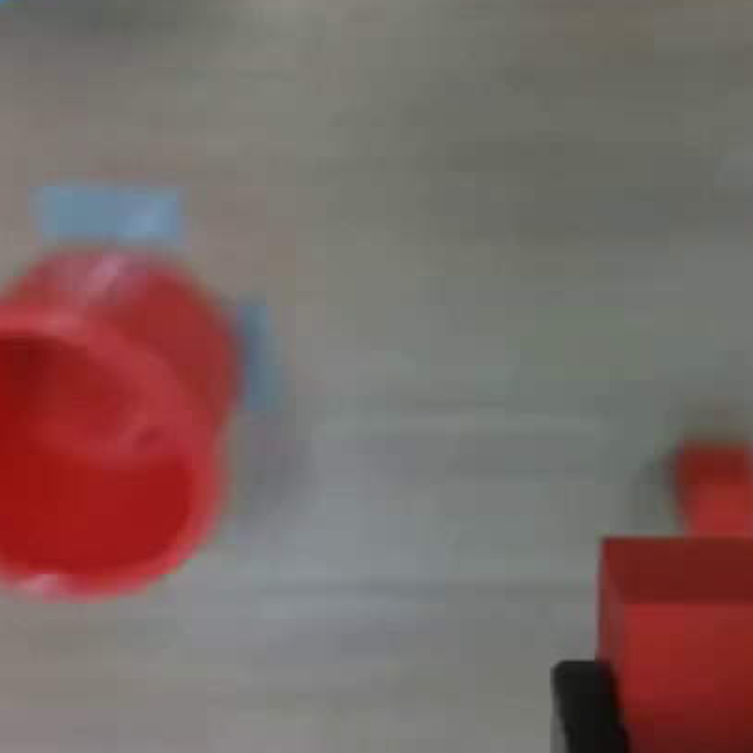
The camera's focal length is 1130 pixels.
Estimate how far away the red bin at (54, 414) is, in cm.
35.4
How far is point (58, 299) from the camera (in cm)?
32.6
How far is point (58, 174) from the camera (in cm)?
35.5
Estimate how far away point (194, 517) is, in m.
0.321
